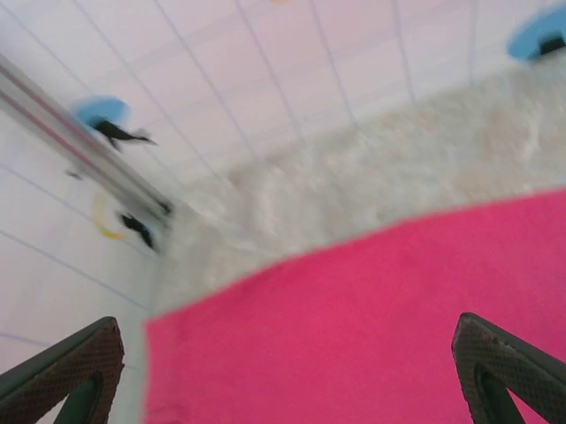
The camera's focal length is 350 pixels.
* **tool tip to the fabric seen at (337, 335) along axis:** 6.5 in
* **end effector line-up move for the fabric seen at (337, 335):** Right by 1.9 in, down by 6.7 in
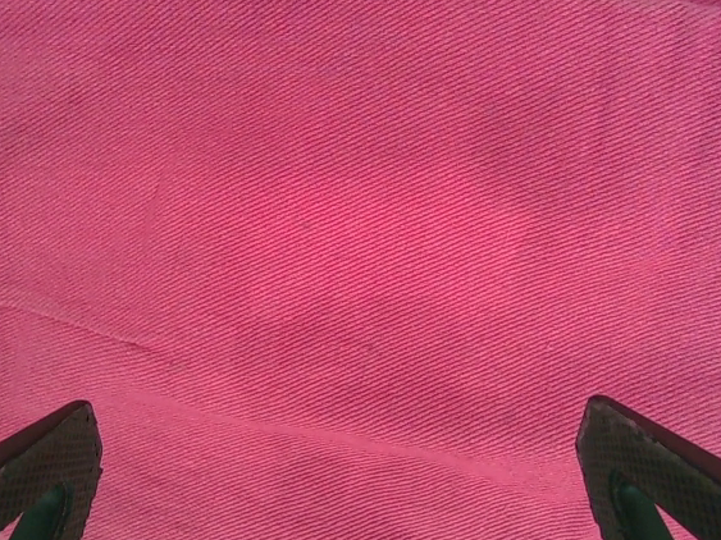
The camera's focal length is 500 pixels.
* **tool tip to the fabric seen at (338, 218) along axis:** 2.8 in
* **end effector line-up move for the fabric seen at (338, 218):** Right by 0.0 in, up by 0.5 in
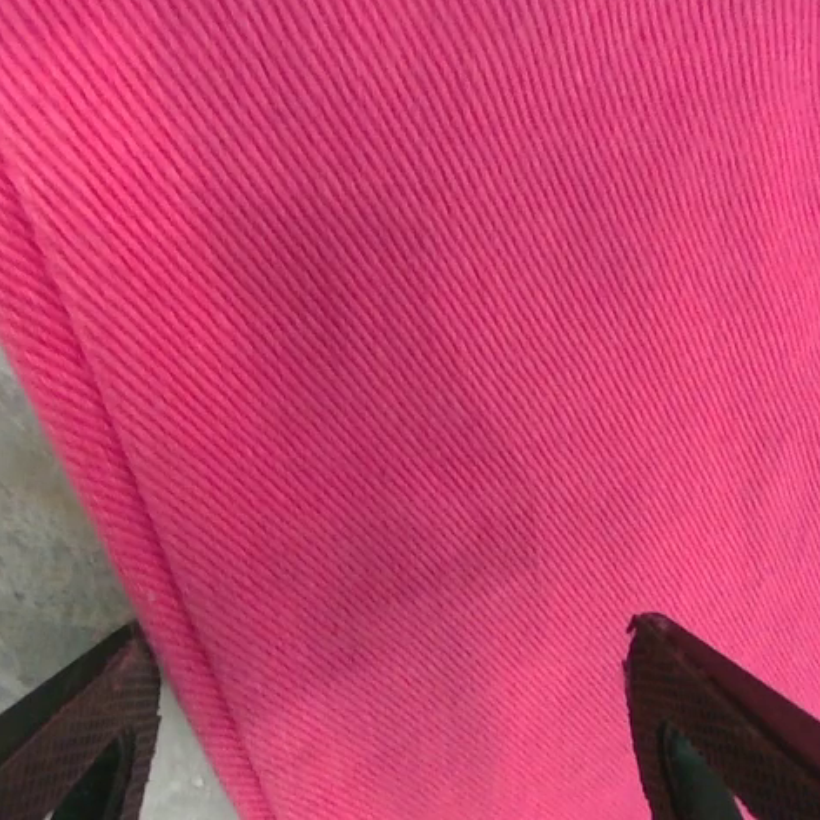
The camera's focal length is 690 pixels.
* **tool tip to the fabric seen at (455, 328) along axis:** 0.8 in
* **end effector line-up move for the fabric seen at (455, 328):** Right by 0.3 in, up by 1.6 in
